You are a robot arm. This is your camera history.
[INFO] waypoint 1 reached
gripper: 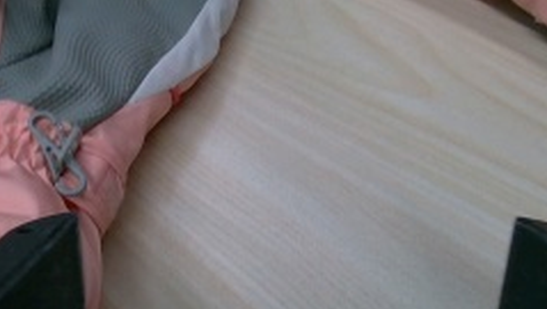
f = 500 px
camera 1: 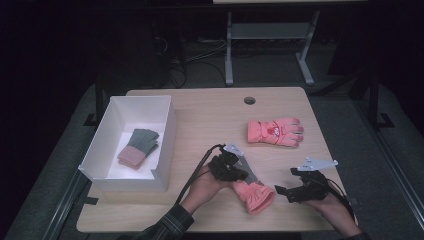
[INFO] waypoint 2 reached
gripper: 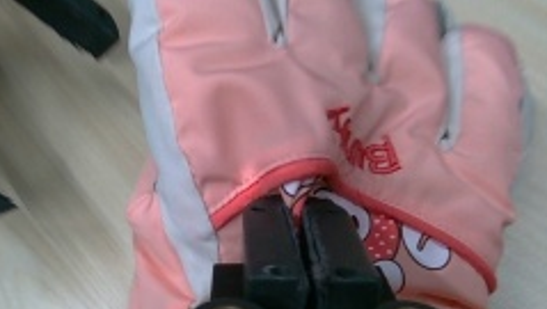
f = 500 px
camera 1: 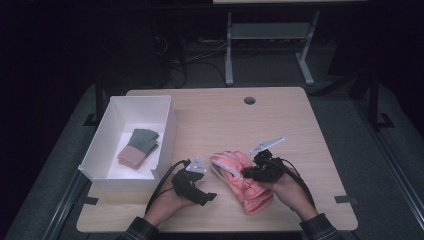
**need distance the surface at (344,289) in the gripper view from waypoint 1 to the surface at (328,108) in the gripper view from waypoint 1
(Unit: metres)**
0.071 metres.

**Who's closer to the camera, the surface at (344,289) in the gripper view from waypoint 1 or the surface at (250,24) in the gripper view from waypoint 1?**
The surface at (344,289) in the gripper view from waypoint 1.

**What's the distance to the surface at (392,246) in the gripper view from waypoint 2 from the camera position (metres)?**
0.107 metres.

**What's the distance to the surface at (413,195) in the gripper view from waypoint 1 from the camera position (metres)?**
0.165 metres.

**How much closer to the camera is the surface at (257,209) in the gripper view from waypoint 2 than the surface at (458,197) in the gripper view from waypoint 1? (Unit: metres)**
0.067 metres.

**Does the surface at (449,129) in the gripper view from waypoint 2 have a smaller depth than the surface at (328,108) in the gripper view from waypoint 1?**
Yes.

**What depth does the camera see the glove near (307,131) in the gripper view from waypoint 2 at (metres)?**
0.106 metres.

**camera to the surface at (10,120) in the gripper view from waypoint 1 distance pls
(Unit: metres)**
0.135 metres.

